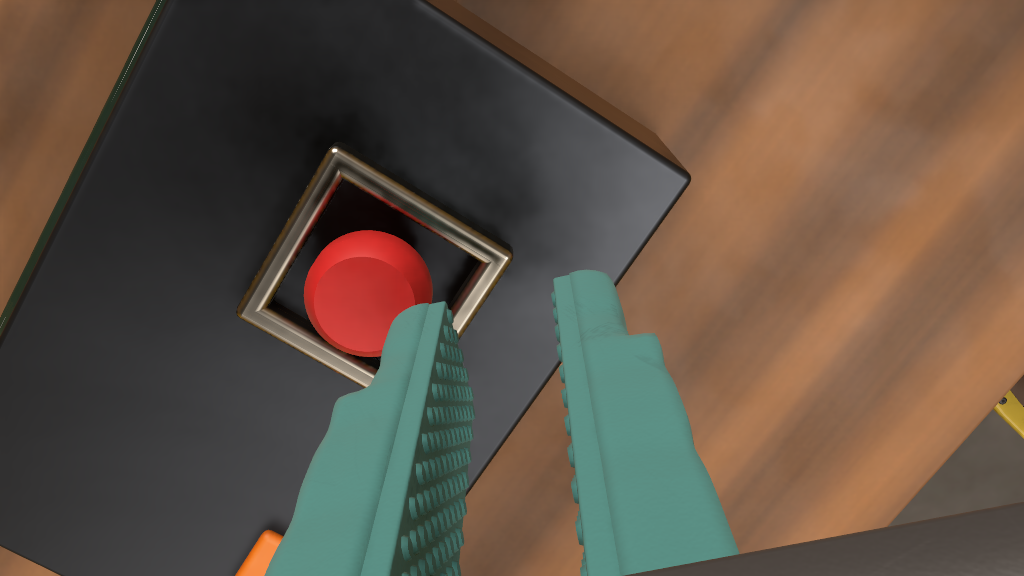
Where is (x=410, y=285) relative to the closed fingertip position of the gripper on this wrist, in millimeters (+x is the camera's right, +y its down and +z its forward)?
(-22, -12, 16)

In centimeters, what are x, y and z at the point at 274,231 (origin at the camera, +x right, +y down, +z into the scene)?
(-5.6, -1.3, 21.8)

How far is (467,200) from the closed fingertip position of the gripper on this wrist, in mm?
45

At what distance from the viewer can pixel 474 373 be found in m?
0.230

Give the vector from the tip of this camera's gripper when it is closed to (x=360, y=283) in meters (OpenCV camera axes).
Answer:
(-0.033, -0.012, 0.016)

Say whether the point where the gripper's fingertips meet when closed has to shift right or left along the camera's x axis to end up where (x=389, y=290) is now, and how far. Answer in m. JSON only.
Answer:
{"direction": "left", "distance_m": 0.027}

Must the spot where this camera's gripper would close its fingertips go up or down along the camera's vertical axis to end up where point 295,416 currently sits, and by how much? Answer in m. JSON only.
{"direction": "down", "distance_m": 0.021}

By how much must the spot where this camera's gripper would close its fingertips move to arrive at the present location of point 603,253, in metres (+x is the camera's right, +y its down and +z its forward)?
(0.021, -0.019, 0.035)

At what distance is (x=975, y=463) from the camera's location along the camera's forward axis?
1.186 m

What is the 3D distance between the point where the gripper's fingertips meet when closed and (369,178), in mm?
52

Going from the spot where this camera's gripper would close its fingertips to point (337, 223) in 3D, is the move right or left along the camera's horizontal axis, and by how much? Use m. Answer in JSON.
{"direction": "left", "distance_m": 0.041}

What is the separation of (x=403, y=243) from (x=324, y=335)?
0.089 feet

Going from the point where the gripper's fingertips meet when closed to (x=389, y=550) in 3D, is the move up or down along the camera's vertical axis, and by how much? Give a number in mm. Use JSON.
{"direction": "down", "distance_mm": 18}

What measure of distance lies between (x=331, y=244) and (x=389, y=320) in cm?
2.1

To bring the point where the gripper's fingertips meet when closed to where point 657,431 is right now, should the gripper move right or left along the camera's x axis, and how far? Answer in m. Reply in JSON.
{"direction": "right", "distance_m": 0.018}

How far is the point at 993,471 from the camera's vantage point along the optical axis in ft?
3.905

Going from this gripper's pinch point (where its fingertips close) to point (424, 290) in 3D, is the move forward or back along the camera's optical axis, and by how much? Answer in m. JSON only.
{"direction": "forward", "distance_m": 0.020}

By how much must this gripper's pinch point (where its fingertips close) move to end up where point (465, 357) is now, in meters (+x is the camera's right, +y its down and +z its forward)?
(-0.011, 0.006, 0.044)

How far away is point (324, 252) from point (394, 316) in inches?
0.81

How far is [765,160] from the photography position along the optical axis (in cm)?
26.9
